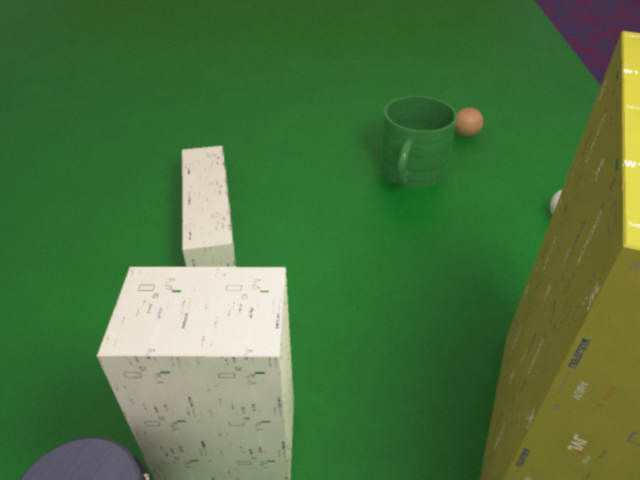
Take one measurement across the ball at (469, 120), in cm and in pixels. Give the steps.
Real size ≈ 3.8 cm
Opposite edges: (469, 108), (469, 136)
Size in pixels = 136 − 108 = 28 px
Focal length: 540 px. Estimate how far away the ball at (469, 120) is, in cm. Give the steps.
Depth = focal length × real size / size in pixels = 540 × 3.8 / 28 = 73.3 cm
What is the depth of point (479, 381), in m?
0.473
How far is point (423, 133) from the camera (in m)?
0.627
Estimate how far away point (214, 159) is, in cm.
66.1
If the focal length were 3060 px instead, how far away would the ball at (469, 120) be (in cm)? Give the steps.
Depth = focal length × real size / size in pixels = 3060 × 3.8 / 28 = 415.3 cm
